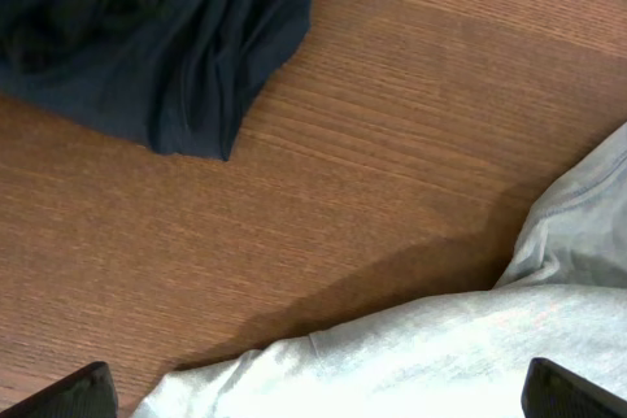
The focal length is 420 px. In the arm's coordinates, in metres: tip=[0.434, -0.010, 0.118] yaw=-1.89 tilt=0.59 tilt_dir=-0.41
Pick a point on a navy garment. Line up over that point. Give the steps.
Navy garment: at (149, 69)
Going straight down, the gripper lands at: (305, 329)
Gap right in the image ≈ -0.075 m
Gap up in the image ≈ 0.122 m
Image right, in the arm's axes = (cos(yaw), sin(yaw)) = (cos(-1.89), sin(-1.89)) = (-0.314, -0.949)
Image up, in the arm's axes = (-sin(yaw), cos(yaw)) = (0.949, -0.314)
Move = gap right × image right + gap up × image up = -0.075 × (-0.314, -0.949) + 0.122 × (0.949, -0.314) = (0.139, 0.033) m
New position = tip + move = (0.434, -0.010) + (0.139, 0.033) = (0.573, 0.023) m
Length of the move = √(0.139² + 0.033²) = 0.143 m
Lined up before moving (within 0.02 m)? 0.143 ≥ 0.02, so no
